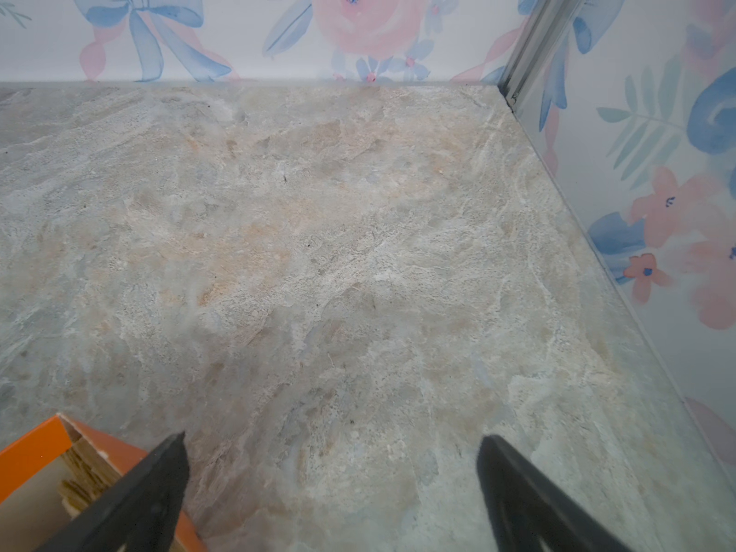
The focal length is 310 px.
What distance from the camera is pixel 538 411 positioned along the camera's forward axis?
257 millimetres

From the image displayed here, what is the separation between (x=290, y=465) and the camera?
0.685 ft

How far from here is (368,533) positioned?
20.0 centimetres

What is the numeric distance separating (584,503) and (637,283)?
0.241 meters

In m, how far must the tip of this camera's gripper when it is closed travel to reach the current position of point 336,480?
0.142

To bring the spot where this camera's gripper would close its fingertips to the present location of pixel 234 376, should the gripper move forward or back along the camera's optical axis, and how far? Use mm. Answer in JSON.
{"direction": "forward", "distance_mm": 135}

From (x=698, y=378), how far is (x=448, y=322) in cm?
24.3

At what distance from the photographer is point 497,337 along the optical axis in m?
0.281

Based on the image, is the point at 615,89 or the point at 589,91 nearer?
the point at 615,89

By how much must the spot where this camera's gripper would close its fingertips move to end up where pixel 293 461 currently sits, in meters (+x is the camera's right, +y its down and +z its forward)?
(-0.041, 0.070, 0.117)

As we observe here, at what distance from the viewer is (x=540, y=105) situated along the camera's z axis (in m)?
0.477

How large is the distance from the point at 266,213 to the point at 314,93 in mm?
198

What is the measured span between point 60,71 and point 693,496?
75.6 cm

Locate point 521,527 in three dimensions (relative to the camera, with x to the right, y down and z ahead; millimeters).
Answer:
(39, 60, 84)

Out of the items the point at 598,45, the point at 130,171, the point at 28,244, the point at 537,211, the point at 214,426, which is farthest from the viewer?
the point at 598,45

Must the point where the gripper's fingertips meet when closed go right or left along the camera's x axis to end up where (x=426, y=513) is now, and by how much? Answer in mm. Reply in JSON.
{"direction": "right", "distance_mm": 49}

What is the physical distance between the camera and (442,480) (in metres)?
0.222

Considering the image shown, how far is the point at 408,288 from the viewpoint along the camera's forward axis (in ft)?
0.953

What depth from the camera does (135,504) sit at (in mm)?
62

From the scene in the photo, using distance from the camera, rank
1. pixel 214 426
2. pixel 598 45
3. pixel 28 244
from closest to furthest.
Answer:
1. pixel 214 426
2. pixel 28 244
3. pixel 598 45

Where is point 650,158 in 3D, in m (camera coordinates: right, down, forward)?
(0.283, -0.112, 0.350)

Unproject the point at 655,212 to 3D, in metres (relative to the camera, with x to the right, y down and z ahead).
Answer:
(0.287, -0.060, 0.349)

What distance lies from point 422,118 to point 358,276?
9.51 inches

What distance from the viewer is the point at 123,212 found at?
27.8 cm

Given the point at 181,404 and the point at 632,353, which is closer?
the point at 181,404

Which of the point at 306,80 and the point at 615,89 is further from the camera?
the point at 306,80

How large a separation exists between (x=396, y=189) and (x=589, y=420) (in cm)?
25.4
